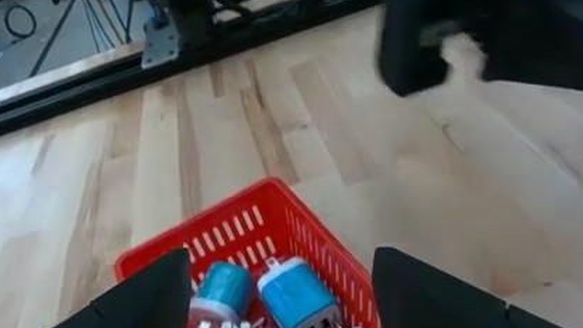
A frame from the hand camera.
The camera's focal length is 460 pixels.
Question: Quick one: depth of the tray at pixel (210,231), in m? Digits only.
Answer: 0.280

Question: Along the viewing direction, how far away is pixel (545,145), in m? Digits only.
Answer: 0.332

Question: How far does the camera sit from pixel (37,127), in m? Digits only.
Answer: 0.553

Question: Give me the difference in range between pixel (244,244) and pixel (400,68), the first being farther. In m, please. Digits only.
Answer: 0.076

Question: Work out how far pixel (400,68) is from the tray at pixel (210,231). In m, please. Digits only.
Answer: 0.146

Question: Depth reading at pixel (19,59), in m? Digits only.
Answer: 3.473

Question: Under 0.21m from the camera, pixel (165,266)? (Y/N)
Answer: Y

Question: Estimate the distance from the camera to pixel (264,125). In m, please. Digits only.
Answer: 0.436

